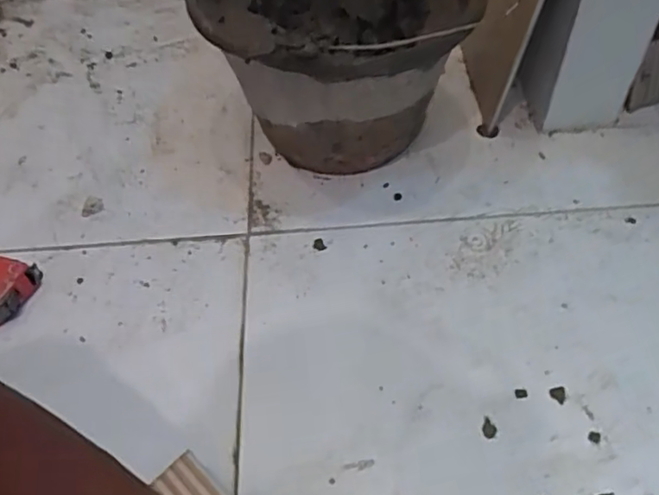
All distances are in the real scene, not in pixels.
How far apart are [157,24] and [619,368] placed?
75.5cm

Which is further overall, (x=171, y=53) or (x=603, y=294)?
(x=171, y=53)

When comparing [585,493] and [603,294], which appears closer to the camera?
[585,493]

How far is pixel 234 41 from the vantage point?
0.560 m

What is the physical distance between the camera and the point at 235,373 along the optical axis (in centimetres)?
56.4

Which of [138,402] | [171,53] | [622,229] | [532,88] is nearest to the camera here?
[138,402]

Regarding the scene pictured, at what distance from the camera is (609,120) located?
72.6 centimetres

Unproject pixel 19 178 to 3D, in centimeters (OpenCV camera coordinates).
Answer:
(-36.9, -8.2, 71.8)

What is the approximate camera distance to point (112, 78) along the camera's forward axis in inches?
32.31

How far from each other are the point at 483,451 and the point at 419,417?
58 millimetres

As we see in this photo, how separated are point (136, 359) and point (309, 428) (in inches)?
7.06

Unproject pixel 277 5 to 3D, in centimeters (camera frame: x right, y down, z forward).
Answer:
(-5.9, -27.5, 67.9)

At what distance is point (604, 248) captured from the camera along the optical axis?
2.043 feet

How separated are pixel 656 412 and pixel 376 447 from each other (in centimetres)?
24.0

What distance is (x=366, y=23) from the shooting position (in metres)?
0.634

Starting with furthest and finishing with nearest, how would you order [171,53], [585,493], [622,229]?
1. [171,53]
2. [622,229]
3. [585,493]

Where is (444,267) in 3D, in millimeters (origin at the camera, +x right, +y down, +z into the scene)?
(117, 20, 618)

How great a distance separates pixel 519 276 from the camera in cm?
60.9

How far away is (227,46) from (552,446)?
1.474 feet

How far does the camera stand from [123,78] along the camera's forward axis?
822 millimetres

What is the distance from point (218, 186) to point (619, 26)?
46.6cm

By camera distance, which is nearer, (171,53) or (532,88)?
(532,88)

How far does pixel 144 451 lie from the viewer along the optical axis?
52.6 centimetres
